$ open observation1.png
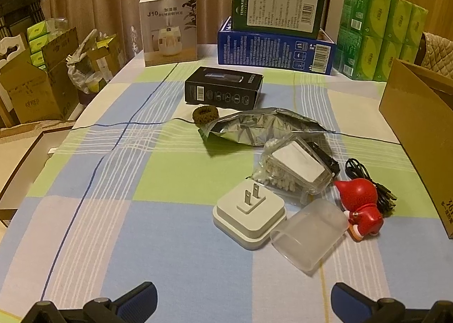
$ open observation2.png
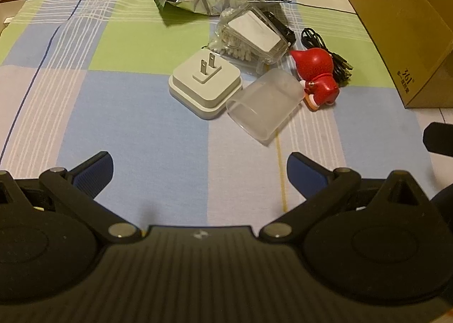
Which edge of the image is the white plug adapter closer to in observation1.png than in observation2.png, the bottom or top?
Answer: bottom
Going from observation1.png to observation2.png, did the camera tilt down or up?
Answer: down
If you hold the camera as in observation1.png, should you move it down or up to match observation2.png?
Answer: down
